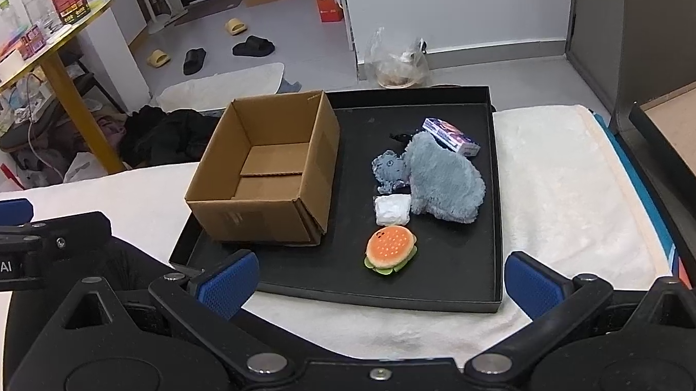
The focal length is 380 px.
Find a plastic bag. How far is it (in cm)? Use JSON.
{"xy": [396, 64], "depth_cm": 134.8}
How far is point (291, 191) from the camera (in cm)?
50.8
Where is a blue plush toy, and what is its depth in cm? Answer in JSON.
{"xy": [391, 171], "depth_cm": 49.8}
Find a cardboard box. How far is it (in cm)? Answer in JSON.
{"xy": [262, 180], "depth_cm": 53.0}
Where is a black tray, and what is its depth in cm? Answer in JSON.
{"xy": [456, 270], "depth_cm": 39.9}
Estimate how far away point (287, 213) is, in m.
0.393
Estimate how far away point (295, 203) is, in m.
0.386
